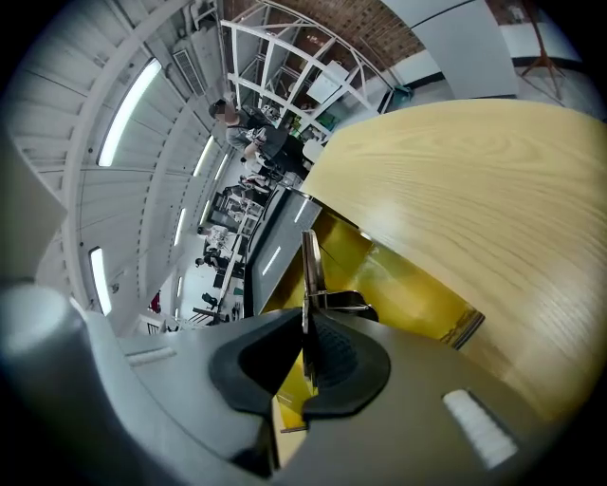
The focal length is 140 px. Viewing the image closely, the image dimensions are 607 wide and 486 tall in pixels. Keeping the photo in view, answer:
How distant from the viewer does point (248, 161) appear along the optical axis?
34.493 ft

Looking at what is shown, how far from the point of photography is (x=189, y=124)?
476.0cm

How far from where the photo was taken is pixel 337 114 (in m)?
3.755

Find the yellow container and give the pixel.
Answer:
(389, 275)
